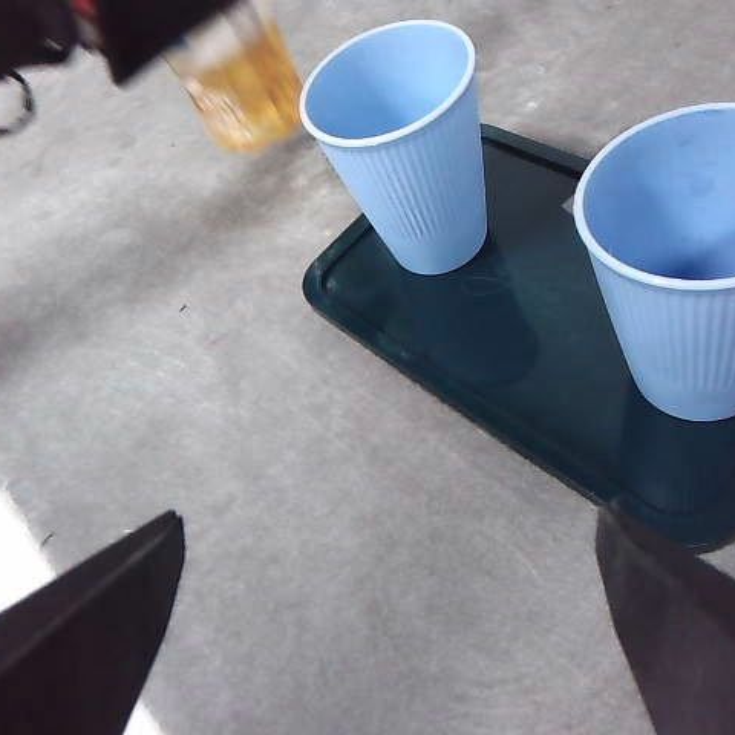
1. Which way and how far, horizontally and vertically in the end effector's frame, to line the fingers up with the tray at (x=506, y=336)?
The gripper should go 6.0 cm right and 4.0 cm down.
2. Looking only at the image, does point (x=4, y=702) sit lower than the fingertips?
Yes.
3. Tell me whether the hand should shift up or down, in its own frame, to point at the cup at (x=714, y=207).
In the gripper frame, pointing straight at the cup at (x=714, y=207) requires the gripper to move up.
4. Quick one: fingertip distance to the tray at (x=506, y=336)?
It's 23.8 cm.
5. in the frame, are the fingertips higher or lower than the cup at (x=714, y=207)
In the frame, the fingertips appear lower than the cup at (x=714, y=207).
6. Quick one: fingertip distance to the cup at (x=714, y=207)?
It's 21.8 cm.
